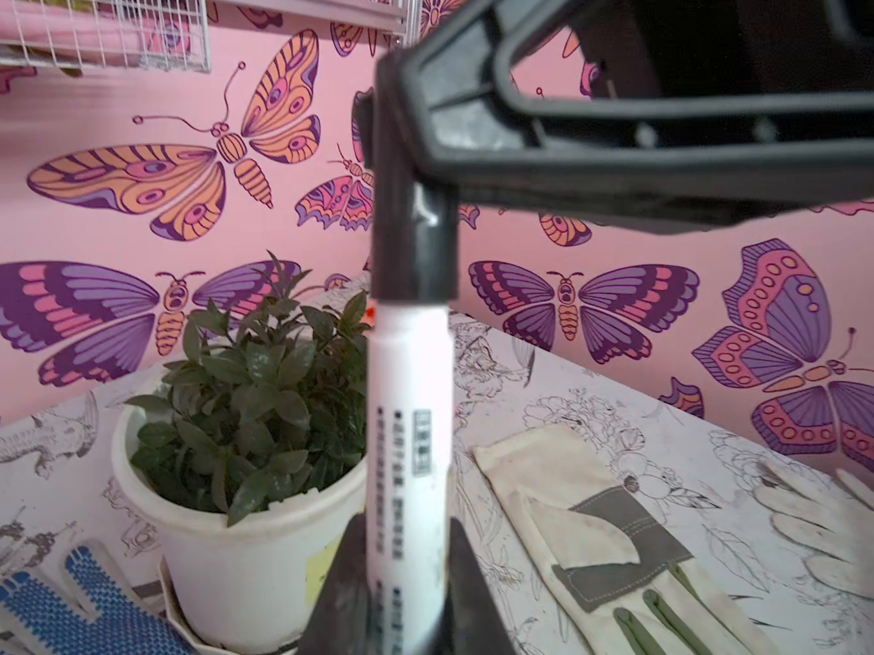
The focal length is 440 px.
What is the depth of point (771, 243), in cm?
48.7
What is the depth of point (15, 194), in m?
0.400
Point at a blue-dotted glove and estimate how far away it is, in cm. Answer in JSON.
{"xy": [100, 646], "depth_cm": 27.3}
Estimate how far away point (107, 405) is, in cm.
47.2
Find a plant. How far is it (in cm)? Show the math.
Position in the image: (209, 457)
Edge pixels: (183, 335), (357, 463)
Size in pixels = √((357 - 183)² + (463 - 335)²) = 216 px
Real size ≈ 12.2 cm
Distance = focal length · real size / size in pixels = 440 · 12.2 / 216 = 24.9 cm
